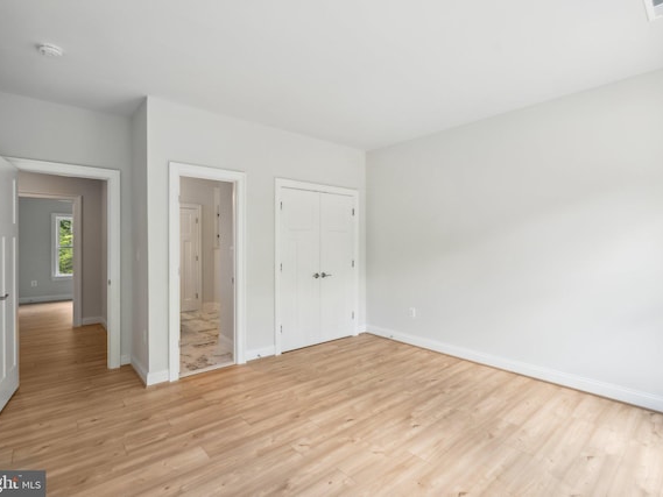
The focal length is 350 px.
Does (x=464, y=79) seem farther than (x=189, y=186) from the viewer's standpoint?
No

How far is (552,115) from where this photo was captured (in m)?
3.33

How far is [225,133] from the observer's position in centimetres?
378

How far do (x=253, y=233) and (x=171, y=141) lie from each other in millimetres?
1245

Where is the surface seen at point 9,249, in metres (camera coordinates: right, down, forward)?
(-2.83, 0.01, 3.11)

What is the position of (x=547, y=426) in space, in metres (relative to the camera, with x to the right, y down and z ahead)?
(1.61, 1.33, 2.56)

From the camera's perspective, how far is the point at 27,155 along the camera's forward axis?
3351mm

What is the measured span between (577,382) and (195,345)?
14.2 ft

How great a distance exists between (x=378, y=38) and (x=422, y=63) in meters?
0.50

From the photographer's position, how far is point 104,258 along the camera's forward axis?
5857mm

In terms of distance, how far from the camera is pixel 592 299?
3.10 m

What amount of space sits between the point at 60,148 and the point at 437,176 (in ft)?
13.5

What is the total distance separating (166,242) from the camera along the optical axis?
3.42 meters

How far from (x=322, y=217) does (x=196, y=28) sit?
9.00 ft

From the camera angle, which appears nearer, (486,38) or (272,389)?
(486,38)

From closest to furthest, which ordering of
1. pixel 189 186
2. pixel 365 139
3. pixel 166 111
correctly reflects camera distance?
pixel 166 111 < pixel 365 139 < pixel 189 186

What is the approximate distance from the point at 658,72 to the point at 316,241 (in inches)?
145

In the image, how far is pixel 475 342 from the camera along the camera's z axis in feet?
12.9

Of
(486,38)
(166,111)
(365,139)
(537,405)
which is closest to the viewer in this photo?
(486,38)

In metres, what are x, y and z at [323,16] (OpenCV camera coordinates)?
(-0.05, -1.43, 2.15)

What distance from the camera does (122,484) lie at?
6.42ft

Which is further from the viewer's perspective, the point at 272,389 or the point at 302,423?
the point at 272,389

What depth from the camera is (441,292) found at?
4280 mm
